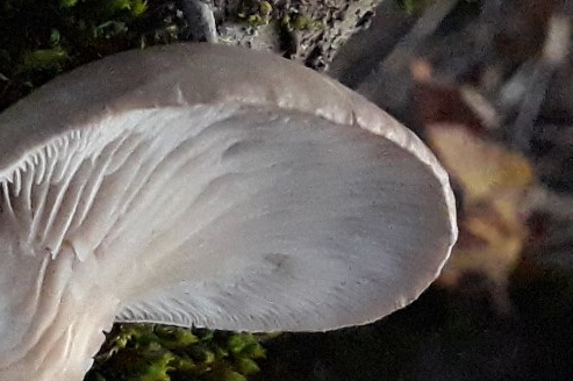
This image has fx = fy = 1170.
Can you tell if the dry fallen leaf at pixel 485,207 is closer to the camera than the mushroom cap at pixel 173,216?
No.

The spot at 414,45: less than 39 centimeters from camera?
Yes.

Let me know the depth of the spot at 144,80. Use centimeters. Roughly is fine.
14 centimeters.

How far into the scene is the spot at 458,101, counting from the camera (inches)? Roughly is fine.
11 inches.

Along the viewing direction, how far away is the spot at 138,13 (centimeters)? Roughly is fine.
17 centimeters.

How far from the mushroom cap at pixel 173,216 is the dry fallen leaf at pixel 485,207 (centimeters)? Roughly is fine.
14 centimeters.

